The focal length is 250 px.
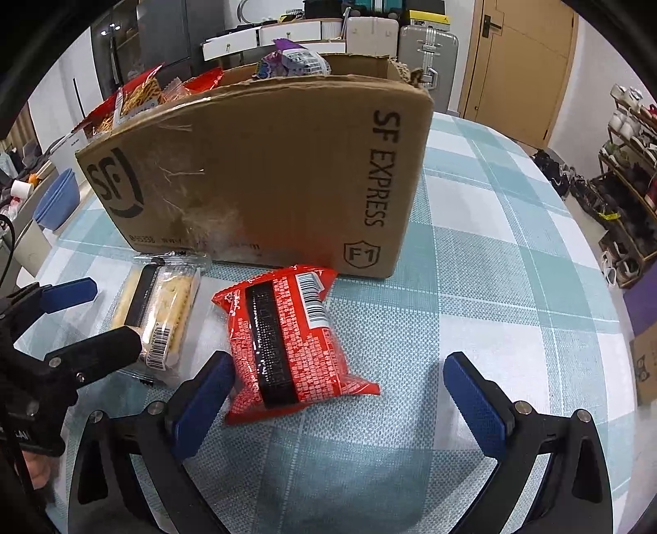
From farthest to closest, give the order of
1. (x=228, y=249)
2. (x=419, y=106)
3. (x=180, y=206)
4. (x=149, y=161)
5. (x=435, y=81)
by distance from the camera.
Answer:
(x=435, y=81) > (x=228, y=249) > (x=180, y=206) > (x=149, y=161) > (x=419, y=106)

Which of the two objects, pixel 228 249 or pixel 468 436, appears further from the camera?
pixel 228 249

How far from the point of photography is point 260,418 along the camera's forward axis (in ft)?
0.322

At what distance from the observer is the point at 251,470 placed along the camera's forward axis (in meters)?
0.086

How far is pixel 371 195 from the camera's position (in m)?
0.094

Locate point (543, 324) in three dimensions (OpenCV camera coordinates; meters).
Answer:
(0.138, 0.027, 0.130)

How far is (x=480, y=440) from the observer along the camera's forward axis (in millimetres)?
68

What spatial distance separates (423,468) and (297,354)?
0.261 ft

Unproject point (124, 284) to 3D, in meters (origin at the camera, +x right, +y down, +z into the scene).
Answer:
(-0.161, 0.000, 0.135)

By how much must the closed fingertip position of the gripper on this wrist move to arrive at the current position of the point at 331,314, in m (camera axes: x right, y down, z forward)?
(-0.006, -0.021, 0.005)

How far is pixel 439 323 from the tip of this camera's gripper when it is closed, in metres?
0.056

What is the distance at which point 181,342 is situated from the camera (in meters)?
0.120

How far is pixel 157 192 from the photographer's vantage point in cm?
10.0

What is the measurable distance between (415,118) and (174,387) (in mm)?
161

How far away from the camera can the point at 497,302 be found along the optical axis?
0.459 feet

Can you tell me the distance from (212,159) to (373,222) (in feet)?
0.244

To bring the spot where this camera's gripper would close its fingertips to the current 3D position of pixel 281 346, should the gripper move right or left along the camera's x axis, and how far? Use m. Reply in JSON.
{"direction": "left", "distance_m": 0.026}

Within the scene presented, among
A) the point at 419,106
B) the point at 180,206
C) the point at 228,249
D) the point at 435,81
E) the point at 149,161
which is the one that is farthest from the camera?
the point at 435,81

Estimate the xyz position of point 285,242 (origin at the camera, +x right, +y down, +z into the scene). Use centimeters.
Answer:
(-2.8, -2.1, 12.5)

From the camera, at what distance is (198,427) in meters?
0.066

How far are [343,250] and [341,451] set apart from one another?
95 mm

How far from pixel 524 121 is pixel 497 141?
212.0 centimetres

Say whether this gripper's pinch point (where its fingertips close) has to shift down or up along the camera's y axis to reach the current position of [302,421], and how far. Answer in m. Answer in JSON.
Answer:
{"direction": "down", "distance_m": 0.026}

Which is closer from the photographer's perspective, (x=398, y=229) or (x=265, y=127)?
(x=265, y=127)

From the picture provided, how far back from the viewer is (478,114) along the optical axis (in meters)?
1.528

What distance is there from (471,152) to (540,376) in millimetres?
280

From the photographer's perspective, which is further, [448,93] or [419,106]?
[448,93]
